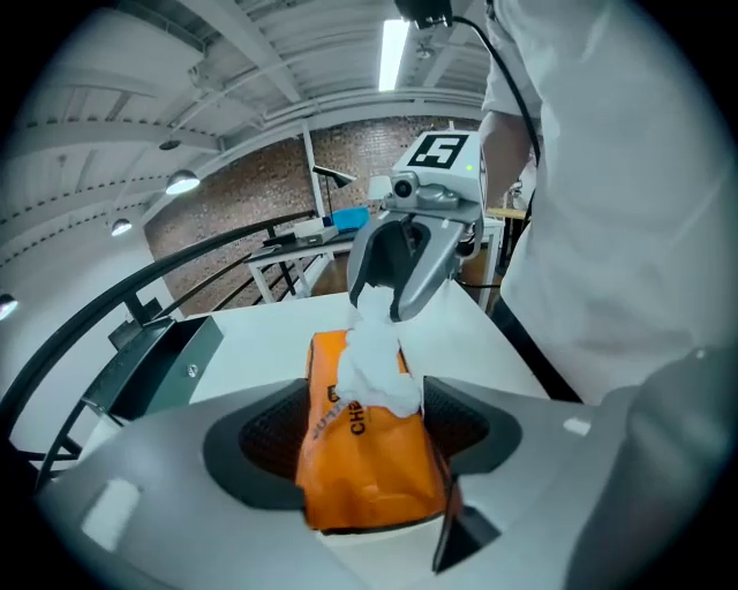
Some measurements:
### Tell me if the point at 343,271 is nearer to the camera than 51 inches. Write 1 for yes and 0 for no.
0

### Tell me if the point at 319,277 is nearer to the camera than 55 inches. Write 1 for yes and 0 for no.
0

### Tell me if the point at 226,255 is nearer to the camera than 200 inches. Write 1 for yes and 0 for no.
1

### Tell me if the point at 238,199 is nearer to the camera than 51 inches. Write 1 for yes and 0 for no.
0

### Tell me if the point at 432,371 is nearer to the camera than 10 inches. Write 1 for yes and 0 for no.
1

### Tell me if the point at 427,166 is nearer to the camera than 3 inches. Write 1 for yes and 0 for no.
0

